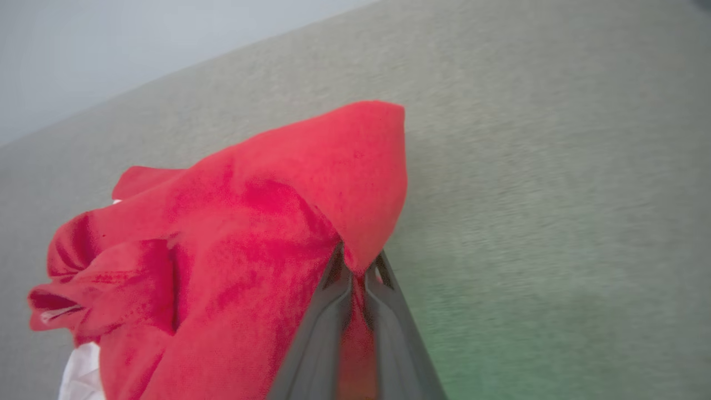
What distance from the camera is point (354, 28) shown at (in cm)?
23.8

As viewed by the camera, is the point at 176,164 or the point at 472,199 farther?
the point at 176,164

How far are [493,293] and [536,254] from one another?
29 millimetres

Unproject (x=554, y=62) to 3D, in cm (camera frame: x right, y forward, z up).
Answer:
(13.2, 17.3, 10.4)

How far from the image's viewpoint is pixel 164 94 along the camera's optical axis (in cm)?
26.7

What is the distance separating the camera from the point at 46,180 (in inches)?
10.26

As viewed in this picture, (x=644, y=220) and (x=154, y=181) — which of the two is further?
(x=154, y=181)

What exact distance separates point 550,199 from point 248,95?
231 mm

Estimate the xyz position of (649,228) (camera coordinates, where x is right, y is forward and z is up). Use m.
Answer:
(0.144, 0.126, -0.004)

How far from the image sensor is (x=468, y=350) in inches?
4.92

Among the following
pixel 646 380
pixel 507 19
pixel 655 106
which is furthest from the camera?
pixel 507 19

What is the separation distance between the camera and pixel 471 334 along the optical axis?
0.415 feet

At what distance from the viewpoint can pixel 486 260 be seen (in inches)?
5.37

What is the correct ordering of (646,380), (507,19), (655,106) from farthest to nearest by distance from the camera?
(507,19), (655,106), (646,380)

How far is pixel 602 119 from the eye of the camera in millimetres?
151

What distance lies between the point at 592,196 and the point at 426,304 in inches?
4.06

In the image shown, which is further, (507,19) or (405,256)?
(507,19)

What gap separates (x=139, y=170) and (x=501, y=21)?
30.0cm

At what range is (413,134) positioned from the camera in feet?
0.568

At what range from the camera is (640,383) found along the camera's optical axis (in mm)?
105

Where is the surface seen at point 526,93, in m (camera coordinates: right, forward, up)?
(0.108, 0.168, 0.080)

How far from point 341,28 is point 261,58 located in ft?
0.256
